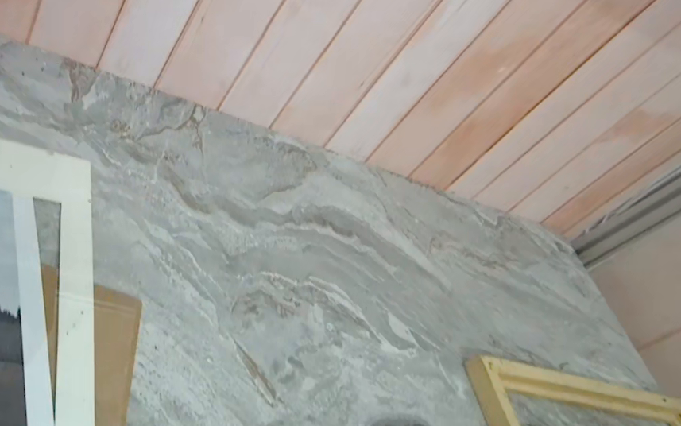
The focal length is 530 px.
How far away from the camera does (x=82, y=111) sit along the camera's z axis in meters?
0.444

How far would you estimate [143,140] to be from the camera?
18.73 inches

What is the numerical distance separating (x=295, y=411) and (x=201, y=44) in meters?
0.325

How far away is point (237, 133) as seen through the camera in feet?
1.899

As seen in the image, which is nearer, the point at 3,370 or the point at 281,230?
the point at 3,370

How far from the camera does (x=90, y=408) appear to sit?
31.2cm

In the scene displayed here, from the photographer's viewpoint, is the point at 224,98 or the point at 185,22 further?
the point at 224,98

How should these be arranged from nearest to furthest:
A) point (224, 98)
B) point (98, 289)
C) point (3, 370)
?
1. point (3, 370)
2. point (98, 289)
3. point (224, 98)

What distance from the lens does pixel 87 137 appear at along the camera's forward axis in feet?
1.417

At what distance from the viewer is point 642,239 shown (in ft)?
3.073

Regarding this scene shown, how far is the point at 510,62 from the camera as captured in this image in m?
0.665

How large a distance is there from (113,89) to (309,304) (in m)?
0.268

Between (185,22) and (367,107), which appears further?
(367,107)

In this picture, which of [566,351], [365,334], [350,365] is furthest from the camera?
[566,351]

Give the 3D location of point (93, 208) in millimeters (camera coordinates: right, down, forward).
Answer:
(-194, -1, 395)

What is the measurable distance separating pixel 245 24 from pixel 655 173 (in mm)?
627

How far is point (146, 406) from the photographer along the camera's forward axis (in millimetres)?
343

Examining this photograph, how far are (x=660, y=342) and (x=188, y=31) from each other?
744 mm

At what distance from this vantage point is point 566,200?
0.892 meters

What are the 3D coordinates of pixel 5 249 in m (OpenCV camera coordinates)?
(-0.227, 0.027, 0.325)

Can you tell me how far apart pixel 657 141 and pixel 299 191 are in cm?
49.9

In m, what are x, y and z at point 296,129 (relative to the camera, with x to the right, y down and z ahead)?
(-0.054, -0.090, 0.638)

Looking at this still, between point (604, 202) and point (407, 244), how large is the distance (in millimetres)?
386
